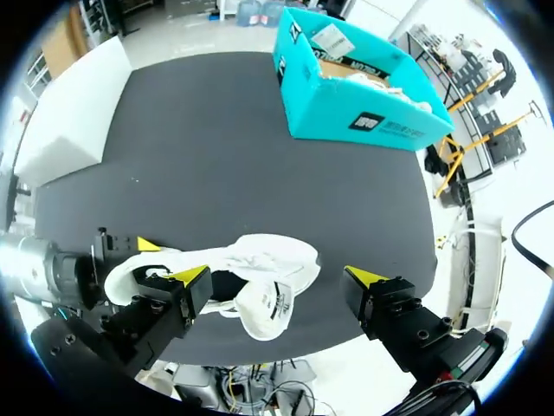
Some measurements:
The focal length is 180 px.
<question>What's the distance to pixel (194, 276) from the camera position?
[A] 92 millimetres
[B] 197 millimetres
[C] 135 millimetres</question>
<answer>A</answer>
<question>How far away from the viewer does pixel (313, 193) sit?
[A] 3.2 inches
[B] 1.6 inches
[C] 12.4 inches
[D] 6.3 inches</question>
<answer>C</answer>
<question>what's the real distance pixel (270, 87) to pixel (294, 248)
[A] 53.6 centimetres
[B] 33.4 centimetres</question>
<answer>B</answer>
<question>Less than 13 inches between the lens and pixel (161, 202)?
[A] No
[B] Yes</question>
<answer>B</answer>
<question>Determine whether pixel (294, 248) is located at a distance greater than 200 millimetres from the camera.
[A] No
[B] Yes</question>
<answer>B</answer>
